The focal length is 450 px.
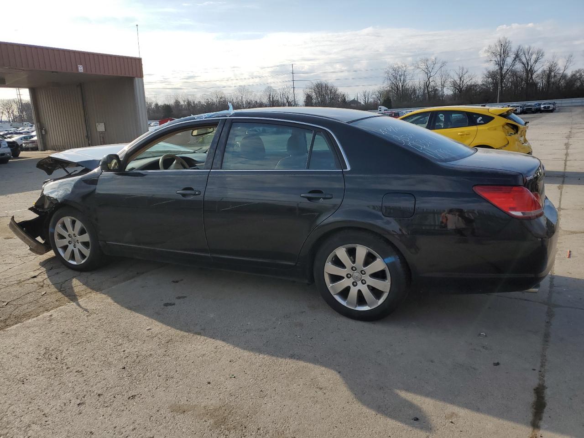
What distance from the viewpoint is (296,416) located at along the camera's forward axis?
2500 millimetres

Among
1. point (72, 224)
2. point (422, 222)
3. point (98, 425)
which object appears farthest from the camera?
point (72, 224)

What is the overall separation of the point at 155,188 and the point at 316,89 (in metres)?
59.3

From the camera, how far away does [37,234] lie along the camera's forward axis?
533 centimetres

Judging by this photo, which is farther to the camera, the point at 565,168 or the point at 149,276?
the point at 565,168

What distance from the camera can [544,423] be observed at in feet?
7.76

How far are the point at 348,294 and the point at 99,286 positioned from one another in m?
2.53

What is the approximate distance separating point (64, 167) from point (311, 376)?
4034 mm

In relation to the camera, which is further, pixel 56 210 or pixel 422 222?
pixel 56 210

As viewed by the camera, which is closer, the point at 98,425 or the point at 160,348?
the point at 98,425

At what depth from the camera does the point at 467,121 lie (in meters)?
9.92

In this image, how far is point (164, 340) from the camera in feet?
11.1

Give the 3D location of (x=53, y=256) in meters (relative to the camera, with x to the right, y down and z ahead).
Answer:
(-2.87, 0.45, 5.40)

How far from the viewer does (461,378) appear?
2783mm

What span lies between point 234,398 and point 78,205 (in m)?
2.92

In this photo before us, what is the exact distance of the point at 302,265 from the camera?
3.68m

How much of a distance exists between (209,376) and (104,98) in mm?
26591

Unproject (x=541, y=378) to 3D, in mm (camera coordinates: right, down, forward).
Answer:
(1524, 978, 2744)

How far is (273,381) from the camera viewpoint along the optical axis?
2832 mm

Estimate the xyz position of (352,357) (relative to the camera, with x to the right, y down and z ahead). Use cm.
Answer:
(41, 94, 305)

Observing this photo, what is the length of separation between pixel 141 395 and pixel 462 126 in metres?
9.16

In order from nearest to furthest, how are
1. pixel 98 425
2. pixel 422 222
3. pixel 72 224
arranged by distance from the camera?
pixel 98 425, pixel 422 222, pixel 72 224

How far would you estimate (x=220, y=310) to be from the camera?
3854mm
